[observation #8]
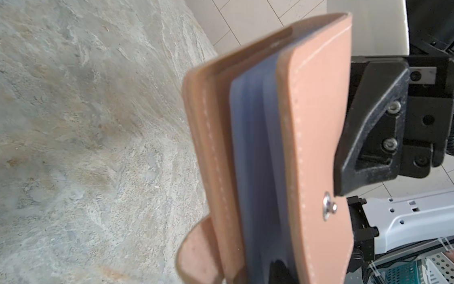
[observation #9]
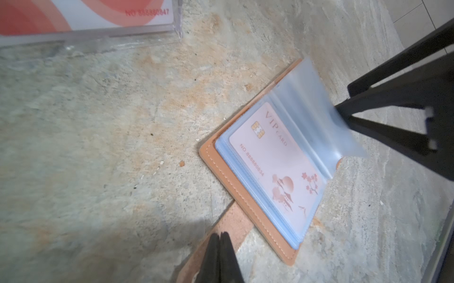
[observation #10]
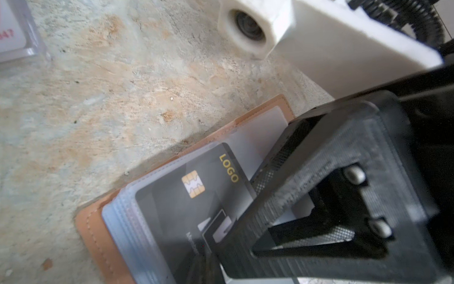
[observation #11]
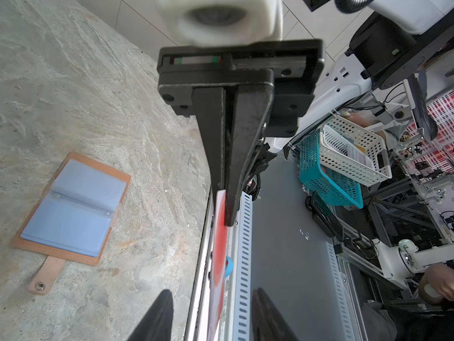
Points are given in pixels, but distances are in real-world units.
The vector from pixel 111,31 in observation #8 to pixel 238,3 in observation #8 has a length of 404mm.
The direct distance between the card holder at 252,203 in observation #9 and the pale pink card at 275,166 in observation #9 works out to 34mm.
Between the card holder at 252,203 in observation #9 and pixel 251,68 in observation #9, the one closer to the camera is the card holder at 252,203 in observation #9.
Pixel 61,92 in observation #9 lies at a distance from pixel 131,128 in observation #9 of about 35mm.
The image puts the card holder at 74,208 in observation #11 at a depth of 289mm.
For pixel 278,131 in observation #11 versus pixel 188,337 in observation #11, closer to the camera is pixel 278,131 in observation #11.
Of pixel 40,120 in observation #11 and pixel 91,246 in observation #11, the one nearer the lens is pixel 91,246 in observation #11.
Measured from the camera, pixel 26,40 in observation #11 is 379mm away.
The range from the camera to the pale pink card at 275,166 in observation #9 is 124mm.
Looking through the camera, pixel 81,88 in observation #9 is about 83mm away.
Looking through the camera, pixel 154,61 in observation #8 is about 441mm away.
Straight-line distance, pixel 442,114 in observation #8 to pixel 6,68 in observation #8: 354mm.
